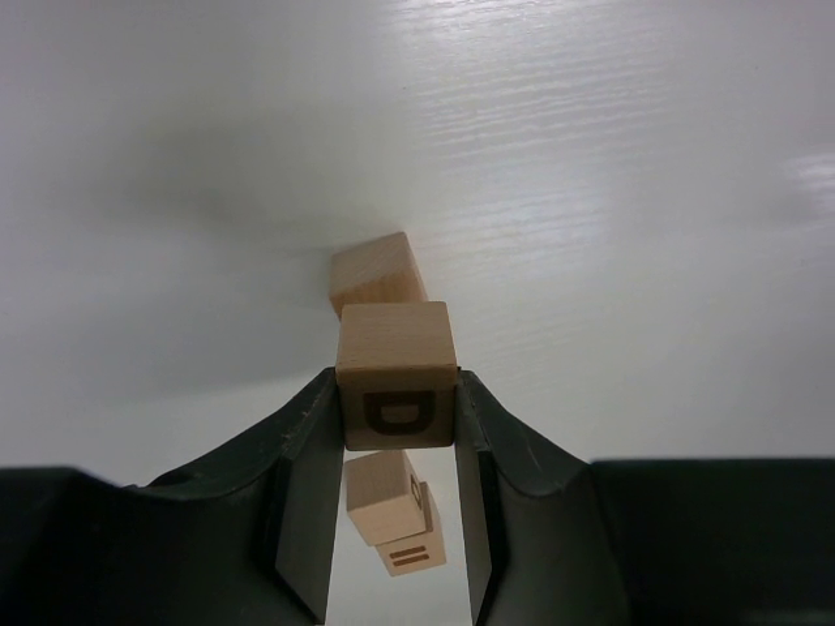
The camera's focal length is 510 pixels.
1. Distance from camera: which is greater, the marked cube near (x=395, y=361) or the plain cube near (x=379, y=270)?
the plain cube
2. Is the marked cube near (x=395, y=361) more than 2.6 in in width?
no
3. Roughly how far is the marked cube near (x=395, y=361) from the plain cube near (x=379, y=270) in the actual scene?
4.3 cm
